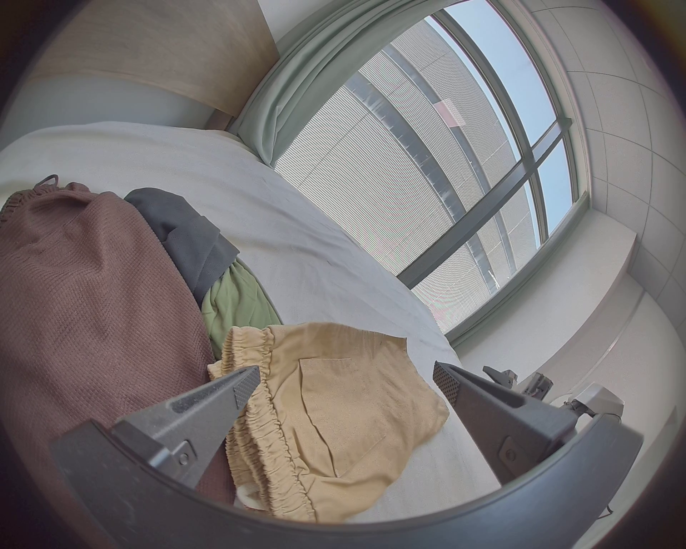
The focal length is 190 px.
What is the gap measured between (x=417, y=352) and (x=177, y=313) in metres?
0.644

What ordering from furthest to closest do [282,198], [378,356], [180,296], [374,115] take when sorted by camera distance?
1. [374,115]
2. [282,198]
3. [378,356]
4. [180,296]

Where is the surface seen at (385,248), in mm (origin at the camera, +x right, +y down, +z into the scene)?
(324, -207, 1393)

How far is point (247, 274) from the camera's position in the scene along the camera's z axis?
21.5cm

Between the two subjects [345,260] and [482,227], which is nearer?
[345,260]

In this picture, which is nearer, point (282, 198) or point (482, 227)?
point (282, 198)

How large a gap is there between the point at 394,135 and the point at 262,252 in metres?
1.163

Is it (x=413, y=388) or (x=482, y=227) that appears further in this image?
(x=482, y=227)

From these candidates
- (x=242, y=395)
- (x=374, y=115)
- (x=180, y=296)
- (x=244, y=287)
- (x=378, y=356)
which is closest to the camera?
(x=242, y=395)

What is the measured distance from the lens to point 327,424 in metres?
0.152

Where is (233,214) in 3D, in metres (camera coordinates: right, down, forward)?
(-0.208, -0.115, 0.309)

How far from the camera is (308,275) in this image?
1.276 feet

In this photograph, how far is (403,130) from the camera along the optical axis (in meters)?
0.953

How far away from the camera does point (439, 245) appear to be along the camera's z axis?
1.388 metres

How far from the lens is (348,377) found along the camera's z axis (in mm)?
241

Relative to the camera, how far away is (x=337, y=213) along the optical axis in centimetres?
118.2

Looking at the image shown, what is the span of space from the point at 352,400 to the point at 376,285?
1.856 ft

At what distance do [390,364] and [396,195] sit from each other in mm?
1114

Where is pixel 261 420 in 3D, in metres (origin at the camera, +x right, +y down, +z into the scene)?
(-0.057, 0.102, 0.102)

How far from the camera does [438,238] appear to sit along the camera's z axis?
140.2 cm

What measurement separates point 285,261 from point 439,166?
51.54 inches

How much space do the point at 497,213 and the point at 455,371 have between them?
1806mm

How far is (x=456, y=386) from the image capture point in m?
0.068
